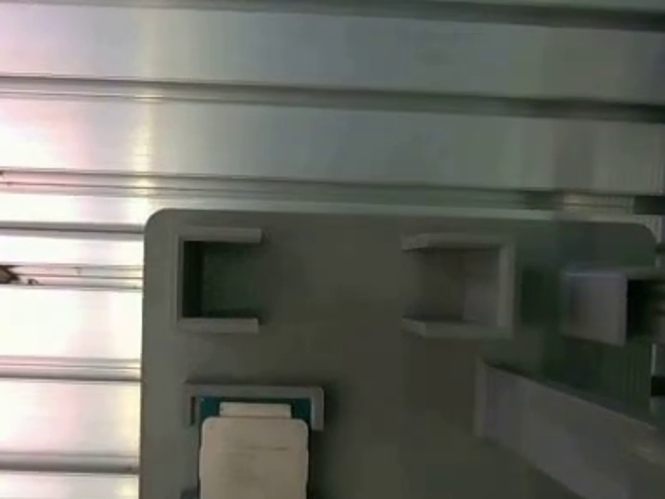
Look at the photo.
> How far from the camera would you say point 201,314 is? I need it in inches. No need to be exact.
11 inches
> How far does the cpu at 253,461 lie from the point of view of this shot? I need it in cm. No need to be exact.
26 centimeters
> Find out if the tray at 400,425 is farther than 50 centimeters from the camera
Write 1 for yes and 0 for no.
0
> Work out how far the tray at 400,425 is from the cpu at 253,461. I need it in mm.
65 millimeters
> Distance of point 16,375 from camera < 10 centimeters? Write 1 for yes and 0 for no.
0
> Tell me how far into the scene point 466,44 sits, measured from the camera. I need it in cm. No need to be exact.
30 centimeters
